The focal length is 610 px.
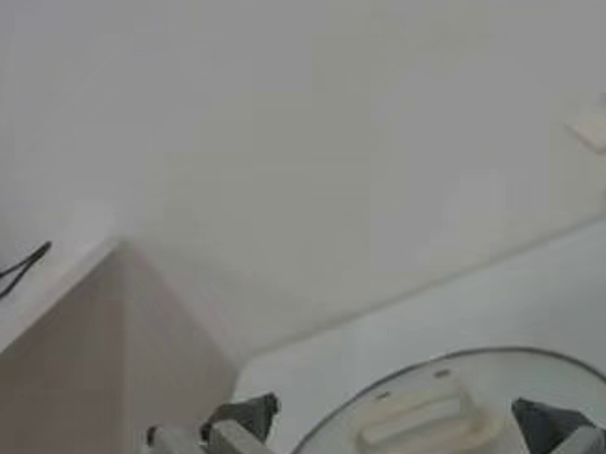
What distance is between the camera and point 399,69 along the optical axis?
621mm

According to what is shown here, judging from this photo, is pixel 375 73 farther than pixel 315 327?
No

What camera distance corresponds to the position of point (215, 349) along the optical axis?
0.747 meters

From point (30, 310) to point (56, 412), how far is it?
0.304 meters

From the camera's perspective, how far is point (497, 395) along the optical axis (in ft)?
1.504

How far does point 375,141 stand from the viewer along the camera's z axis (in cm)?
64.7

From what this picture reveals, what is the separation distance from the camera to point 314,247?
2.269ft

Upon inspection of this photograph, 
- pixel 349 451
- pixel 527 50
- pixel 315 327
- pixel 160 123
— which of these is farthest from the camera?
pixel 315 327

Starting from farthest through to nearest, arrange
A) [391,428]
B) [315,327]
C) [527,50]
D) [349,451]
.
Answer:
[315,327]
[527,50]
[349,451]
[391,428]

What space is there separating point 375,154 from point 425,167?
0.182 feet

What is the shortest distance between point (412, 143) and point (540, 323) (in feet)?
0.763

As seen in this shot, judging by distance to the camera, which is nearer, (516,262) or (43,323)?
(516,262)

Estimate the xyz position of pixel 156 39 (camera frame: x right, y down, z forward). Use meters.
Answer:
(-0.144, -0.187, 0.643)

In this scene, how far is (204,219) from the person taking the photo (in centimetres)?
69.7

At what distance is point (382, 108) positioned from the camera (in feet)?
2.086

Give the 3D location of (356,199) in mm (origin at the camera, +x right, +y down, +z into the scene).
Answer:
(61, -30, 669)

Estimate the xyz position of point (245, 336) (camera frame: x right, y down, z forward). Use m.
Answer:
(-0.066, 0.131, 0.738)

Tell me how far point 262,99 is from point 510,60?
257 millimetres

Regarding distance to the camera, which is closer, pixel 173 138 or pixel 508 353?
pixel 508 353

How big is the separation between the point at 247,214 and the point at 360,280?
14.8 cm

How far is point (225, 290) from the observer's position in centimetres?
72.1

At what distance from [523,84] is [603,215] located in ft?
0.559

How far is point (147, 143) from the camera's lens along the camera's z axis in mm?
678
